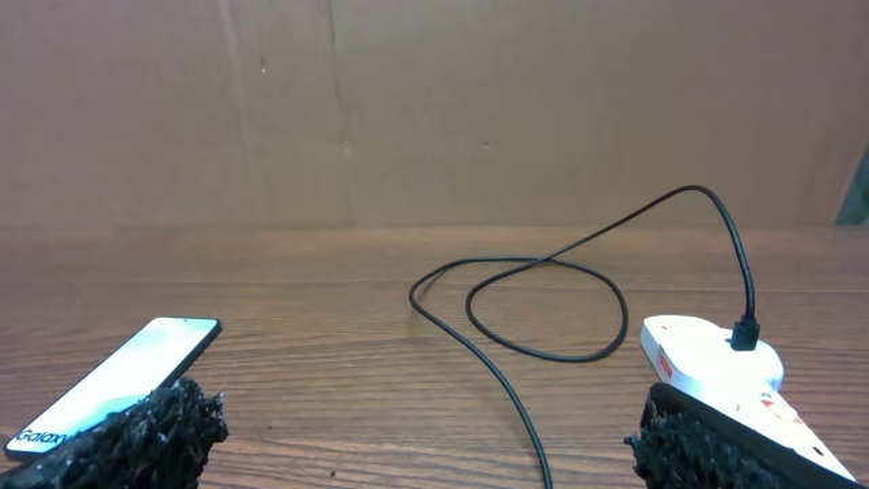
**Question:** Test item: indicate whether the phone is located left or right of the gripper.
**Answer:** Left, as far as I can tell.

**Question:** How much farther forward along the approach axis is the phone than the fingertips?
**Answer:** Around 0.233 meters forward.

